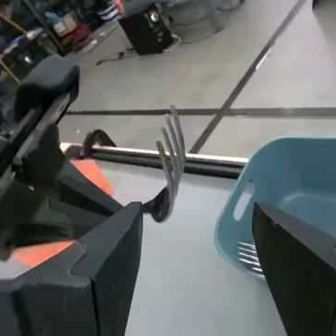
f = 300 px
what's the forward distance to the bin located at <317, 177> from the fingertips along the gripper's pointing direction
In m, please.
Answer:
Around 0.200 metres.
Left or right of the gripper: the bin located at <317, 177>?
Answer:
Right.
